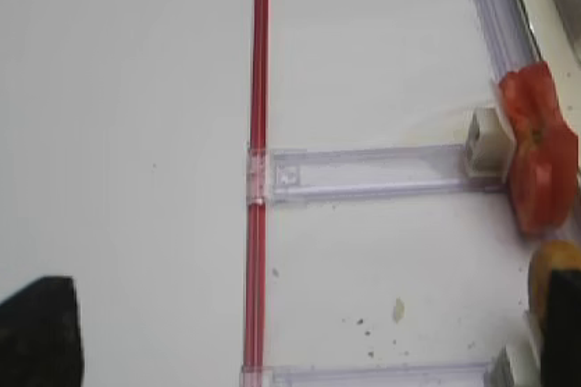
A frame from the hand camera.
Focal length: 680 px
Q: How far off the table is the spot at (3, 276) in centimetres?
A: 0.0 cm.
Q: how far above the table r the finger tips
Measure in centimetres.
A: 22.8 cm.
